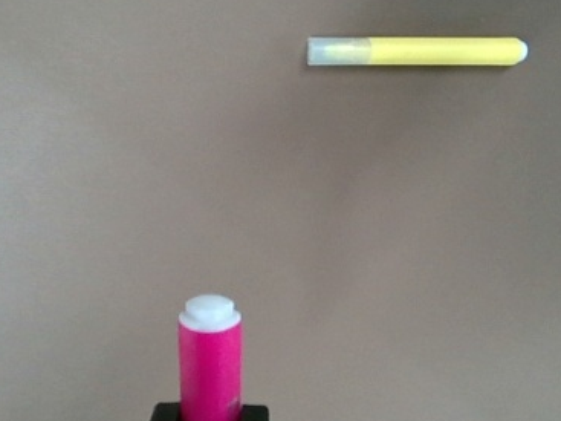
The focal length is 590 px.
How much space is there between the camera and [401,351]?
42.6 cm

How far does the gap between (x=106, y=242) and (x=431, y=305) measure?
227 mm

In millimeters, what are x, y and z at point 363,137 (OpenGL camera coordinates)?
(51, 46, -375)

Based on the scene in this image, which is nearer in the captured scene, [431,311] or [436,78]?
[436,78]

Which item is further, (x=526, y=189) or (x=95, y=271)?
(x=526, y=189)

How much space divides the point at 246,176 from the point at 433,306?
0.16 m

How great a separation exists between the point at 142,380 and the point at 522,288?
0.28 metres

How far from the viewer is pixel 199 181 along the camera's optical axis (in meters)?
0.37

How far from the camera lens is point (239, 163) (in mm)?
366

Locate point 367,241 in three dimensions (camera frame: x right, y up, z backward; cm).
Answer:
(5.8, -2.0, -39.7)

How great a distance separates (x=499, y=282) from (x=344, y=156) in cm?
14.9

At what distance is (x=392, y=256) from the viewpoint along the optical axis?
1.323ft

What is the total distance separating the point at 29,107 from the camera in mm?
336

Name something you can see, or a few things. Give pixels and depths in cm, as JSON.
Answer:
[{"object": "yellow pen", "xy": [418, 52], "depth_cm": 35.8}]

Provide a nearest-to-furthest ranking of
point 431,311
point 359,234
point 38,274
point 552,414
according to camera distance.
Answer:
point 38,274 → point 359,234 → point 431,311 → point 552,414

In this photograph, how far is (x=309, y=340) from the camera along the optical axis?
411 mm

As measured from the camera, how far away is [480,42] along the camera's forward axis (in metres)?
0.36

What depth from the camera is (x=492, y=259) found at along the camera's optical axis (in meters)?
0.42
